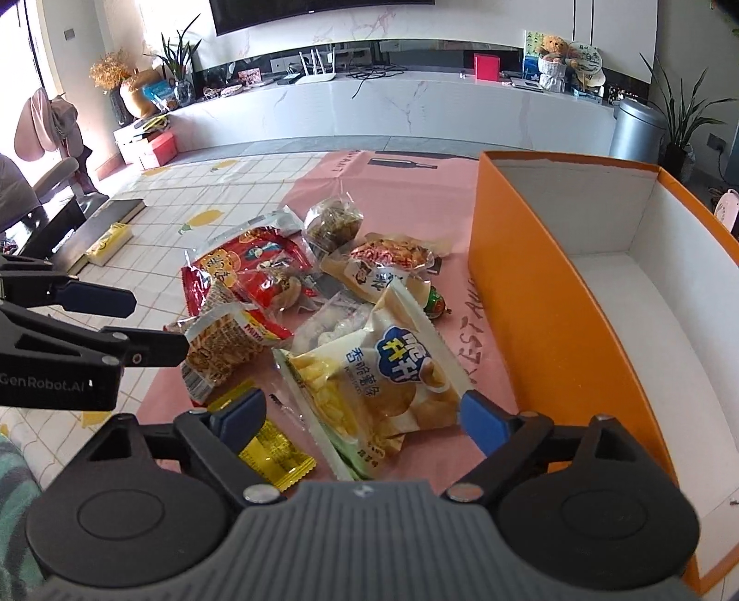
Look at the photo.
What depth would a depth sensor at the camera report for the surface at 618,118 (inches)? Depth: 40.9 inches.
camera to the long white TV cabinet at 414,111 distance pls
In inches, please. 56.5 inches or so.
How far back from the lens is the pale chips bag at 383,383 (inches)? About 7.5 inches.
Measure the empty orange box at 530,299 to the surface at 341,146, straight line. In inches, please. My estimate is 61.7 inches.
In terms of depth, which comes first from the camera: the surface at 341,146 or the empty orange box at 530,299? It looks like the empty orange box at 530,299 is nearer.
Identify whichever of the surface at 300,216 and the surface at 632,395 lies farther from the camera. The surface at 300,216, I'd say.
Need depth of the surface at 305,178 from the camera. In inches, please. Close to 18.1 inches.
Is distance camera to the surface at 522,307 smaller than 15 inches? yes
